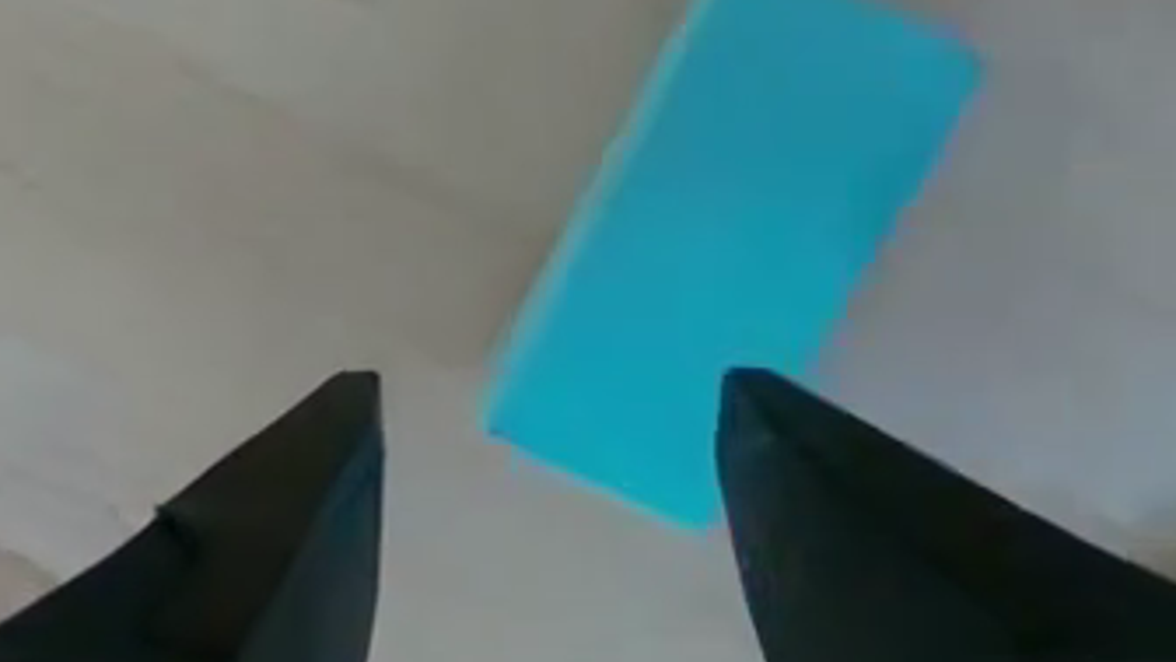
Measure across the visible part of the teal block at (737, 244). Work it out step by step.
True size: about 3.0 cm
Opposite edges: (598, 169), (844, 303)
Size in the image = sqrt((844 - 598)^2 + (303 - 169)^2) = 280 px
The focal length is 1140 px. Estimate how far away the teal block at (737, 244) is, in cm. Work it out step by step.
Distance = focal length * true size / size in the image = 1140 * 3.0 / 280 = 12.2 cm
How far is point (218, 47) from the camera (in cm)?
13.6
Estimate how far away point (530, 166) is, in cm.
13.5
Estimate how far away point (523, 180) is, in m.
0.136
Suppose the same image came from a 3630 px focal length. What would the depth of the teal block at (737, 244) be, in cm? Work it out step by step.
Distance = focal length * true size / size in the image = 3630 * 3.0 / 280 = 38.9 cm
